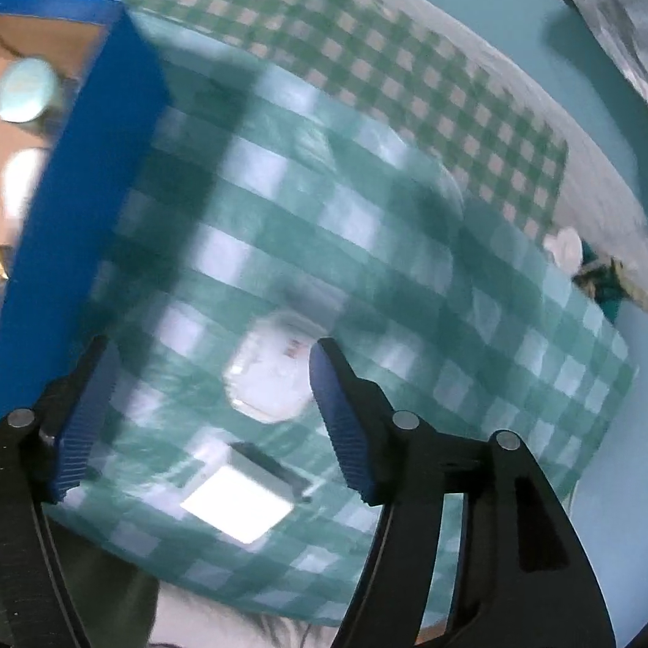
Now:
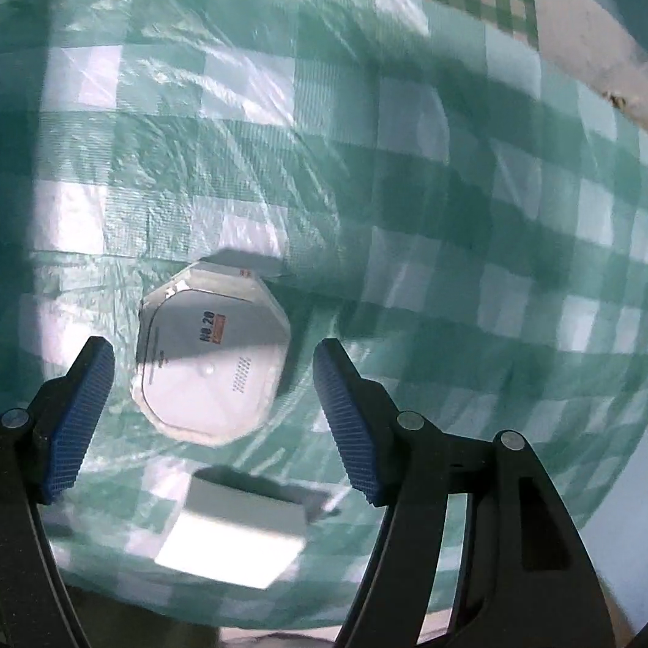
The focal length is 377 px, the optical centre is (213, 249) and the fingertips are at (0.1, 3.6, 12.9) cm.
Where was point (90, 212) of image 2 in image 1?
[233, 256]
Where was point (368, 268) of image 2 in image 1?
[381, 342]
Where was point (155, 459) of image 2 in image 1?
[206, 428]
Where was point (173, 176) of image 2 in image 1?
[291, 253]
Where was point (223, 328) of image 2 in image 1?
[300, 350]
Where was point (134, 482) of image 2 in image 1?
[181, 443]
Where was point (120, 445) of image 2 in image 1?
[186, 413]
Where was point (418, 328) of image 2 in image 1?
[399, 386]
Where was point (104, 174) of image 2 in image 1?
[249, 237]
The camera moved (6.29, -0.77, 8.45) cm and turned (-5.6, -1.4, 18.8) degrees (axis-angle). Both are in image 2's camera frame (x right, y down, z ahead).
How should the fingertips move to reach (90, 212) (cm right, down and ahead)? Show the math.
Same point in image 1: (233, 256)
Lens distortion: small
Without the rotation = (233, 256) rotated by (5.6, 1.4, -18.8) degrees = (237, 211)
Disparity in x = 237 − 90 = 147 px
Pixels from centre = 237 − 213 = 24 px
Depth = (focal length × move right − pixels from centre × move ahead) ÷ disparity = (377 × 6.29 − 24 × 8.45) ÷ 147 = (2371.33 − 202.8) ÷ 147 = 2168.53 ÷ 147 = 14.8 cm
Right of the camera ≈ -5.1 cm
Down from the camera ≈ -1.5 cm
Offset = (right, down, depth) − fingertips = (-5.1, -1.5, 14.8) − (0.1, 3.6, 12.9) = (-5.2, -5.1, 1.9) cm
Between the fingers? no
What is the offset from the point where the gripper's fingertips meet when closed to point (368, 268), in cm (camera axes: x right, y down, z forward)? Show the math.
Same point in image 1: (381, 342)
Lens distortion: too large to triangulate
Depth by eye ≈ 13.6 cm
Right of the camera ≈ 5.9 cm
Down from the camera ≈ 0.7 cm
Offset = (right, down, depth) − fingertips = (5.9, 0.7, 13.6) − (0.1, 3.6, 12.9) = (5.8, -2.9, 0.7) cm
Between the fingers? no
